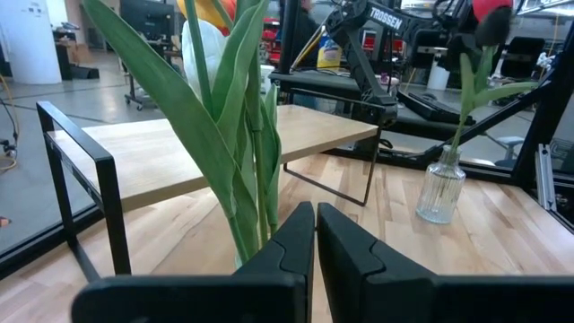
(1) Does the leaf located at [491, 94] miss out on being the less distant of it and the thin stem located at [208, 102] from the lens?
Solution: yes
(2) Panning a tight window horizontally from the thin stem located at [208, 102] toward the leaf located at [491, 94]: is that a pan to the left or right?
Solution: right
(3) If a lamp at the camera lit two equally pale objects, which would get less light, the thin stem located at [208, 102] or the leaf located at [491, 94]?
Solution: the leaf
(4) Is it wrong to say the thin stem located at [208, 102] isn't to the left of the leaf located at [491, 94]?
Solution: yes
